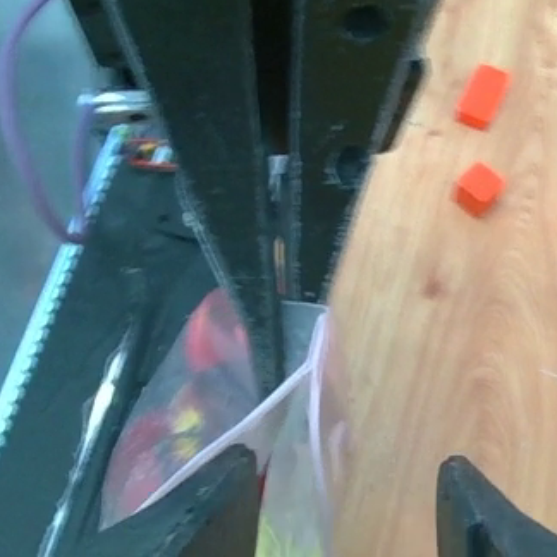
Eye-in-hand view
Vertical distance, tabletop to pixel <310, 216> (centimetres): 33.6
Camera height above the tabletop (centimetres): 47.1
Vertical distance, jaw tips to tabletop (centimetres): 32.4
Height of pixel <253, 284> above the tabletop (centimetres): 32.3
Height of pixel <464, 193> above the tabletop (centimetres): 1.7
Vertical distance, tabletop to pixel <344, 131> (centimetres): 35.3
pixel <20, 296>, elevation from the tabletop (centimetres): 0.0
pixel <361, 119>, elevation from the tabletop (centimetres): 35.6
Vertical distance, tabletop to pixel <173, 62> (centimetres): 37.0
